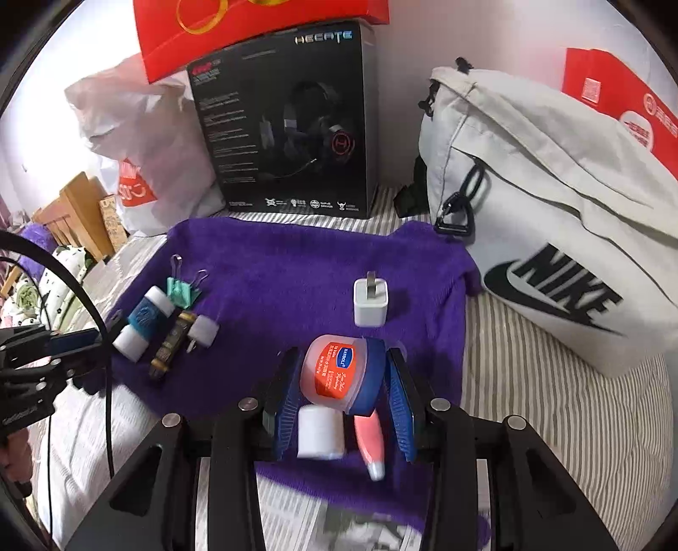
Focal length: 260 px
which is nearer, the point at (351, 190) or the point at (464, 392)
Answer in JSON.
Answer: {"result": "point at (464, 392)"}
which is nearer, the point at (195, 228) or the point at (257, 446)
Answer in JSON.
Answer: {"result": "point at (257, 446)"}
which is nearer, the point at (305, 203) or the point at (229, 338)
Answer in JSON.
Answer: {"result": "point at (229, 338)"}
